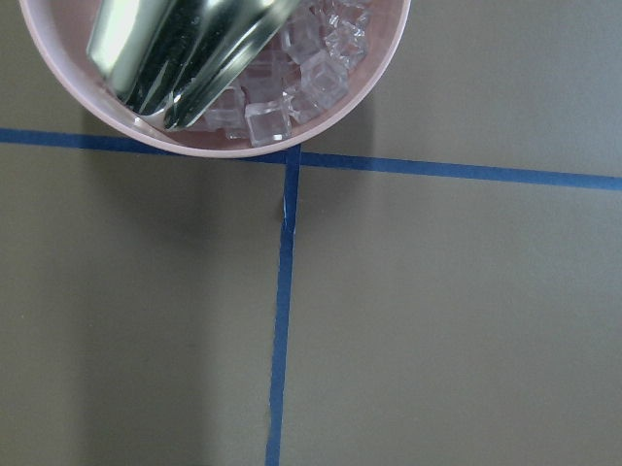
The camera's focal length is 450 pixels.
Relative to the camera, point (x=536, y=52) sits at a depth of 34.1 cm.
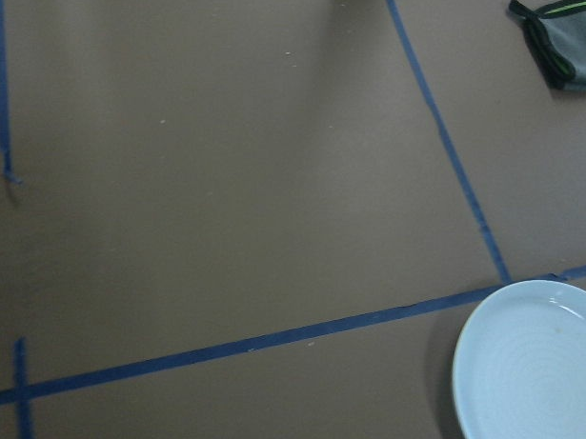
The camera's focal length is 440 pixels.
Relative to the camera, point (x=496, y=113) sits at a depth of 45.1 cm.
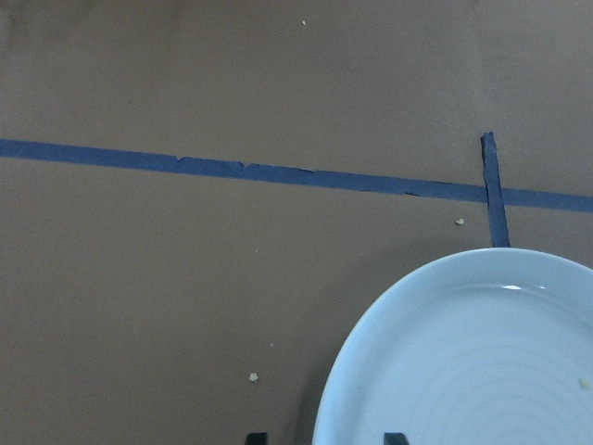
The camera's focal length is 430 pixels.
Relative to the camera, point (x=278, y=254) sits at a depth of 20.7 cm.
